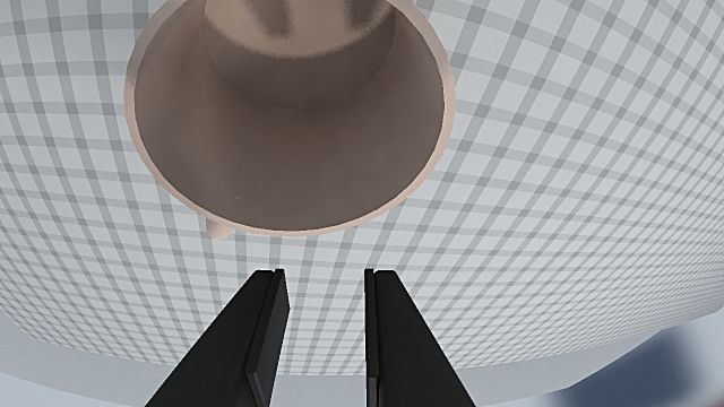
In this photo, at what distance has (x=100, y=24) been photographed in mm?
126

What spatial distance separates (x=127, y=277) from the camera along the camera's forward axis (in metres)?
0.27

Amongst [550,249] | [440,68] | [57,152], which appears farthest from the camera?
[550,249]

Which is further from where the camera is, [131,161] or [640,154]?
[640,154]

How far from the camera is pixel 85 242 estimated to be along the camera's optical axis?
0.760 ft

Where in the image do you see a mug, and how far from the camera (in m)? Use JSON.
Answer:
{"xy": [289, 110], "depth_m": 0.170}

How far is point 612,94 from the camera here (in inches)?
7.14

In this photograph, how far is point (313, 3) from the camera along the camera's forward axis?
0.14 m

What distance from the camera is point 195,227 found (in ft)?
0.76

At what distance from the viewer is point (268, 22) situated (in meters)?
0.14

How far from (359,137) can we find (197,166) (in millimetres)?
63

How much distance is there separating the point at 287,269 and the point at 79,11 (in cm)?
22.0

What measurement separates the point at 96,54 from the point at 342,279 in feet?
0.76

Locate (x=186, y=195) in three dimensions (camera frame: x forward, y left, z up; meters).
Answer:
(0.106, 0.054, 0.003)

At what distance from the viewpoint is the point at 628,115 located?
19.4cm

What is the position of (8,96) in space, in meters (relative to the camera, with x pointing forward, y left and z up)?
(0.136, 0.199, 0.060)

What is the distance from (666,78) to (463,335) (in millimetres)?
350

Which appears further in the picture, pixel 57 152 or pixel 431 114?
pixel 57 152
